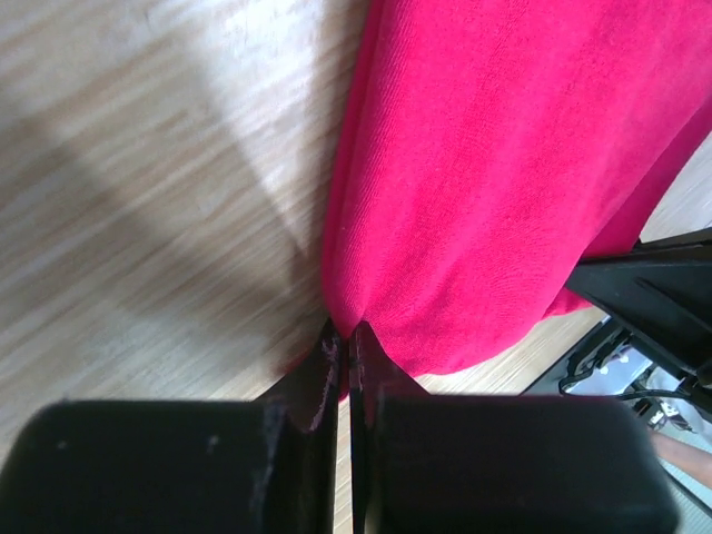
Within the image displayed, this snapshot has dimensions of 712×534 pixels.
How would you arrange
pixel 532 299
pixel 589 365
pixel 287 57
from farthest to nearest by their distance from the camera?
pixel 589 365
pixel 532 299
pixel 287 57

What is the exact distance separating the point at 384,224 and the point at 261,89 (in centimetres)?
5.2

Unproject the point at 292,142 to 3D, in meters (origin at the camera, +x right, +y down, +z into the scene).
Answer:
(-0.015, -0.029, 0.099)

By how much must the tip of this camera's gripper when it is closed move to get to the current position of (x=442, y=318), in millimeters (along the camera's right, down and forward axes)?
(38, 2, 28)

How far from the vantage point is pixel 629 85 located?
15.9 cm

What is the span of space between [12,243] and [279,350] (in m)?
0.081

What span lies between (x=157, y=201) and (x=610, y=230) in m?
0.218

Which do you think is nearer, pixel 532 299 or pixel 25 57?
pixel 25 57

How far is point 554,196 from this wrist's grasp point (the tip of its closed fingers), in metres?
0.097

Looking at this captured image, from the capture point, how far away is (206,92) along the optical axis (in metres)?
0.081

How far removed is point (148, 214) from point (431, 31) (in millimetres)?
74

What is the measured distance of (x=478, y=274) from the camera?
175mm

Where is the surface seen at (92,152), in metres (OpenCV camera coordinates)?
(-0.046, -0.020, 0.076)

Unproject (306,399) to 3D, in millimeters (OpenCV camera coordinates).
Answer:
(-9, 23, 77)

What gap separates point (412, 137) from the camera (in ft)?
0.373

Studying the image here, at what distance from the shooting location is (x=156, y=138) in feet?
0.265

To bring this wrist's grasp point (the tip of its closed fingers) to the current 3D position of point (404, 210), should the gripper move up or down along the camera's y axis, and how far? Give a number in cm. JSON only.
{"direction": "up", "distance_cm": 3.6}

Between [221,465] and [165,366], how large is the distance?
0.317 ft

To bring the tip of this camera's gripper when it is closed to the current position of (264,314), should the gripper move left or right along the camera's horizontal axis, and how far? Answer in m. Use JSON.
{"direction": "left", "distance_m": 0.024}

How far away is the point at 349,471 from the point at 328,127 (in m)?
0.076

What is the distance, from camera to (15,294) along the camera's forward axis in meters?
0.082

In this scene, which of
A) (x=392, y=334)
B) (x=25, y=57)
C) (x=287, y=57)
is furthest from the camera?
(x=392, y=334)

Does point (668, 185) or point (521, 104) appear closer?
point (521, 104)

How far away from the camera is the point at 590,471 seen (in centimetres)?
3.0

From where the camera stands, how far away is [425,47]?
100mm

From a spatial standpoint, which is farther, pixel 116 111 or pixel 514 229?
pixel 514 229

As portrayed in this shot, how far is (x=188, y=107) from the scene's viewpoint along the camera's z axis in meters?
0.081
